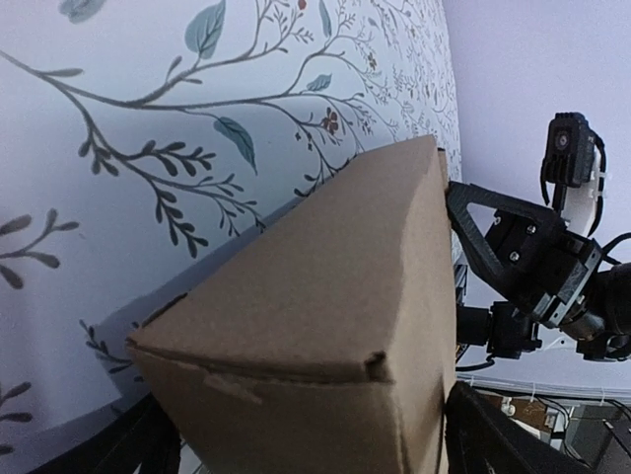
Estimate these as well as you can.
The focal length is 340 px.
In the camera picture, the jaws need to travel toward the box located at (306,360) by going up.
